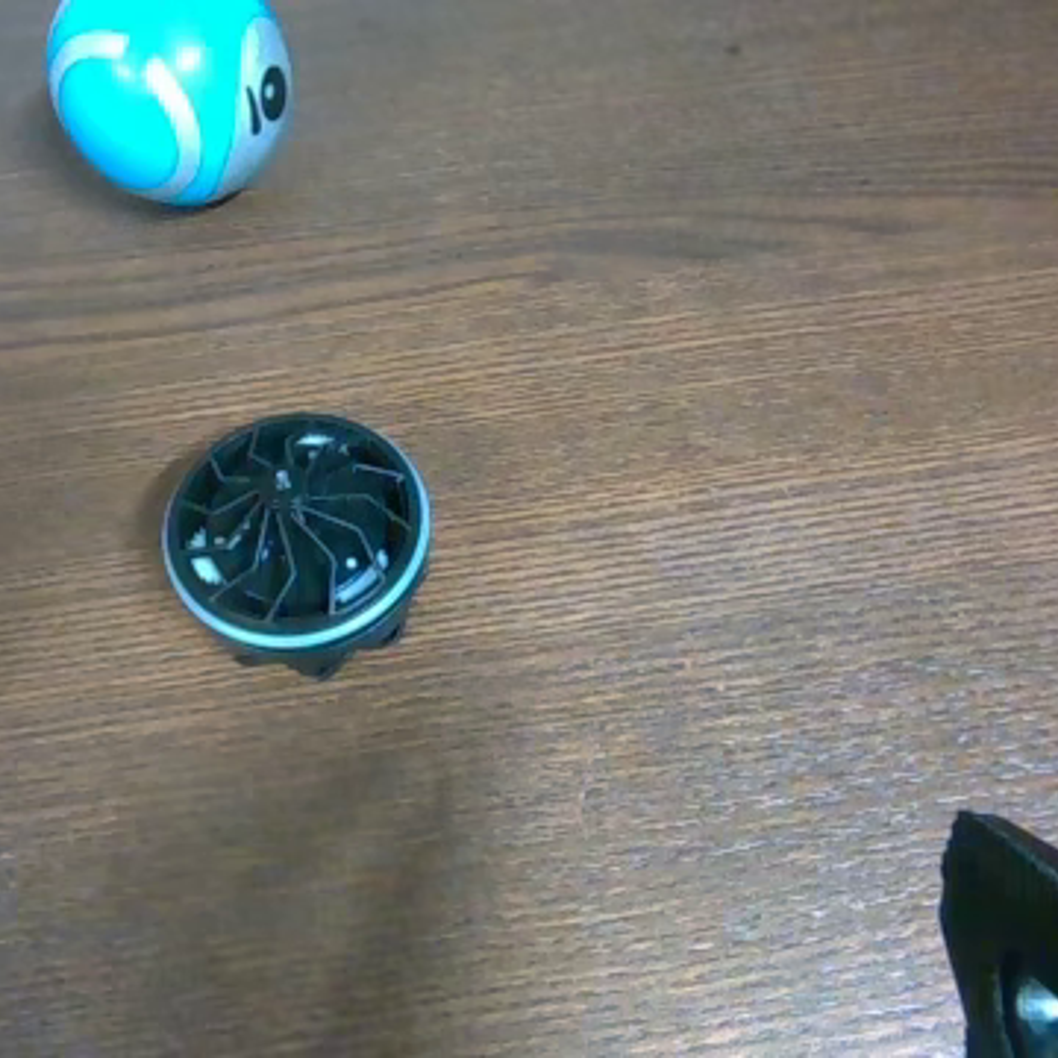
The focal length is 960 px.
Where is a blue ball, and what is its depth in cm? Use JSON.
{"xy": [168, 69], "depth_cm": 21.9}
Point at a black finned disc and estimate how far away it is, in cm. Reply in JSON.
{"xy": [295, 545], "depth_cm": 18.4}
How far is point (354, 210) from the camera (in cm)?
26.3
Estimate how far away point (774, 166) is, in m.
0.269
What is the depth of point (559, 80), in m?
0.289
